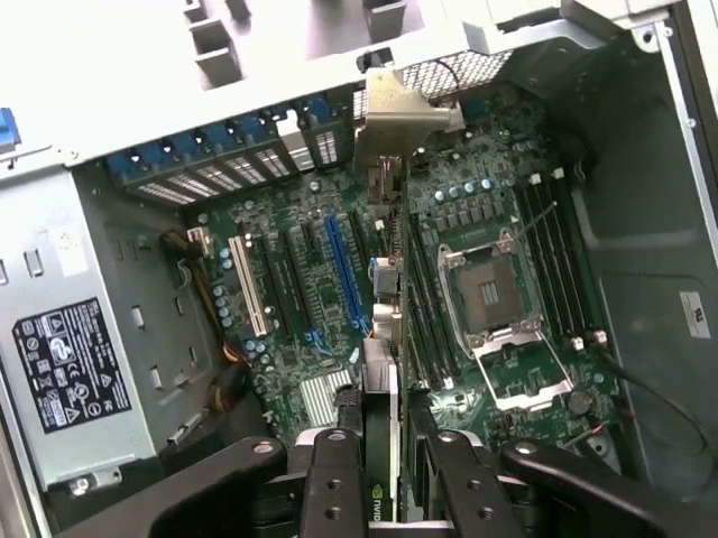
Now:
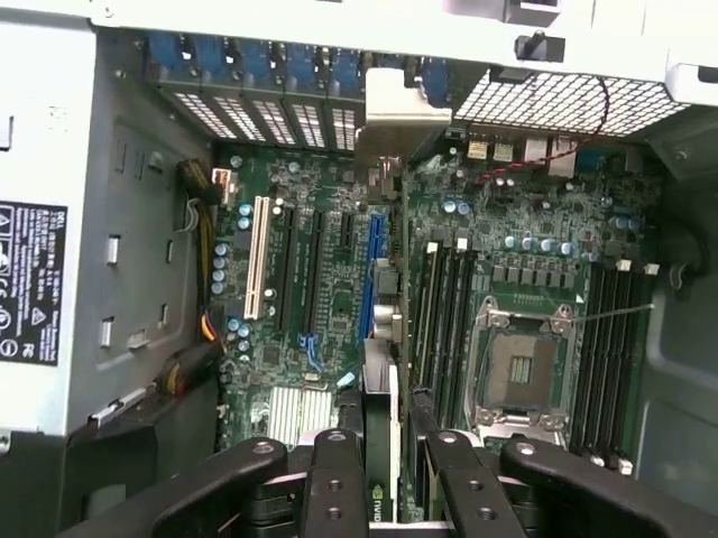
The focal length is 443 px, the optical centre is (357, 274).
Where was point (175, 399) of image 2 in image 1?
[226, 413]
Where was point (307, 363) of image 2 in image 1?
[320, 353]
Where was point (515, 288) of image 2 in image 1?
[460, 230]
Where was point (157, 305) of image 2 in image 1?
[185, 348]
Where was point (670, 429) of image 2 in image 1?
[620, 293]
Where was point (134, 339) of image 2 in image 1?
[177, 378]
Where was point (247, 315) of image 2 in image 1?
[258, 333]
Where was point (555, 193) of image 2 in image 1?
[461, 143]
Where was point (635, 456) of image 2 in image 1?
[608, 326]
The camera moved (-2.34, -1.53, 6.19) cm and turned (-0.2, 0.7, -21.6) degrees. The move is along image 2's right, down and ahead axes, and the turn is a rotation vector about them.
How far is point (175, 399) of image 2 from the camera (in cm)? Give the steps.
Same point in image 1: (226, 413)
Lens distortion: small
With the camera's turn undone = (226, 413) rotated by (0.2, -0.7, 21.6) degrees = (178, 353)
Parallax in y = 353 - 399 = -46 px
Pixels from centre = 353 - 274 = 79 px
Depth = (focal length * move down - pixels from centre * move ahead) / parallax = (443 * (-1.53) - 79 * 6.19) / (-46) = (-677.79 - 489.01) / (-46) = -1166.8 / (-46) = 25.4 cm
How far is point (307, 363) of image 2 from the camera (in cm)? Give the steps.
Same point in image 1: (320, 353)
Lens distortion: small
With the camera's turn undone = (320, 353) rotated by (0.2, -0.7, 21.6) degrees = (288, 331)
Parallax in y = 331 - 363 = -32 px
Pixels from centre = 331 - 274 = 57 px
Depth = (focal length * move down - pixels from centre * move ahead) / parallax = (443 * (-1.53) - 57 * 6.19) / (-32) = (-677.79 - 352.83) / (-32) = -1030.62 / (-32) = 32.2 cm
